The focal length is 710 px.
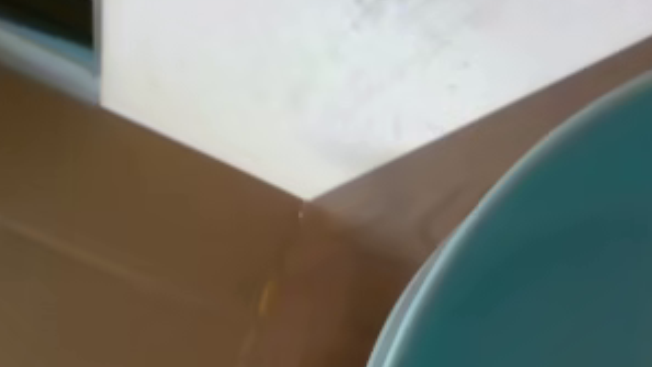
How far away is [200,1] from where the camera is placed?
2.121 ft

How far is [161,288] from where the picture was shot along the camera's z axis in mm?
1091

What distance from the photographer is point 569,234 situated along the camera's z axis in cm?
11.6

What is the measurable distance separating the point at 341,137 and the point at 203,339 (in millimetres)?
448

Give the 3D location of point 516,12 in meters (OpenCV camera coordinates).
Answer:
(0.126, -0.112, 0.482)

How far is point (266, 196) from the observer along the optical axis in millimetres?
1169

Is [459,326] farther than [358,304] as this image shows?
No

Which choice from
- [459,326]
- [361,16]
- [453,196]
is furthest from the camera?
[453,196]

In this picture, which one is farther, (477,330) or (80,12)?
(80,12)

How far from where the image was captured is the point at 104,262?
3.512 feet

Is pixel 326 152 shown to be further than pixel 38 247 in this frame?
No

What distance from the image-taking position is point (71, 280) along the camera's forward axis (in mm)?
1051

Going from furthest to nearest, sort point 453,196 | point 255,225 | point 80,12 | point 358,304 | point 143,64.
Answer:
point 255,225 > point 80,12 > point 143,64 > point 358,304 > point 453,196

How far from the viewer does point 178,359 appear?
1080mm

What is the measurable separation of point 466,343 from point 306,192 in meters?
1.016

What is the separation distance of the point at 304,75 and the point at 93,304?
554mm

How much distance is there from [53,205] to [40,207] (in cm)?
1.9

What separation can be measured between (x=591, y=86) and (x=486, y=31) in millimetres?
84

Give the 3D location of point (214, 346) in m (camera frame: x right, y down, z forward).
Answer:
(-0.175, 0.255, 1.100)

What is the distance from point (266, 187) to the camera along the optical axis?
117.0 centimetres

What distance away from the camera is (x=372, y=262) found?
2.436 ft

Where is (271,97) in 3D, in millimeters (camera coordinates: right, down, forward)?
(-61, -94, 805)

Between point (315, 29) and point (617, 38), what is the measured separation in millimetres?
250
